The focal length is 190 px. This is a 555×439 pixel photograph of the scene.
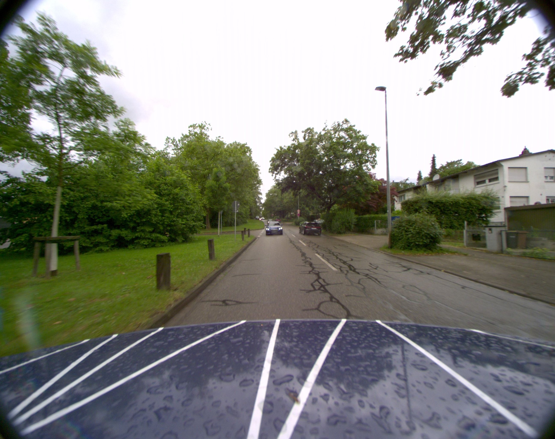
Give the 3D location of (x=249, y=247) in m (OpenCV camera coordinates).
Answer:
(-1.80, 1.65, 12.33)

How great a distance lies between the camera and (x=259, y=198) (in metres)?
78.9

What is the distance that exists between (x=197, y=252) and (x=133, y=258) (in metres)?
2.77

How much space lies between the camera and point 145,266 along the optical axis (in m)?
6.87

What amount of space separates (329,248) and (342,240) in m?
4.89

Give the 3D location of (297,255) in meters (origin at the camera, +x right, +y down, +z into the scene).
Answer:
(0.90, 1.60, 9.11)

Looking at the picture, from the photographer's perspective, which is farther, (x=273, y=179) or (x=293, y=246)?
(x=273, y=179)

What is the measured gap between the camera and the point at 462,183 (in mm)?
20459

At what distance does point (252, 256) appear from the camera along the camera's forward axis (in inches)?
367

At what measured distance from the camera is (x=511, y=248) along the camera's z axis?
8.11 metres

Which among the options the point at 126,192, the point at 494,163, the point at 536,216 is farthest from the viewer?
the point at 494,163

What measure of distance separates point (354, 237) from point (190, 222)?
1411 cm

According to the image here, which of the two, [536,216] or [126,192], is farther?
[536,216]

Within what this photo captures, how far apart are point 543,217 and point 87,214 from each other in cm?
2595

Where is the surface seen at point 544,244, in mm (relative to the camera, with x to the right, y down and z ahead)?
(12272, 1058, 8996)

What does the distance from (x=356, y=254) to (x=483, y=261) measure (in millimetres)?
4724

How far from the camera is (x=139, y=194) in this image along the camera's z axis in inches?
224

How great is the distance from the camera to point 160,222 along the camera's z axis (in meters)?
12.5

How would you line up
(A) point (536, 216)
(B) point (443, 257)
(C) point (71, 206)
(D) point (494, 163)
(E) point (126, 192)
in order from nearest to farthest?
1. (E) point (126, 192)
2. (B) point (443, 257)
3. (C) point (71, 206)
4. (A) point (536, 216)
5. (D) point (494, 163)

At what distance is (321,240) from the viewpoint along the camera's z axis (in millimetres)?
16058

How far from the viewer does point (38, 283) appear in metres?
4.97

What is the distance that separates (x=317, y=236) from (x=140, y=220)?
598 inches

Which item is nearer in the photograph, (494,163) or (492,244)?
(492,244)
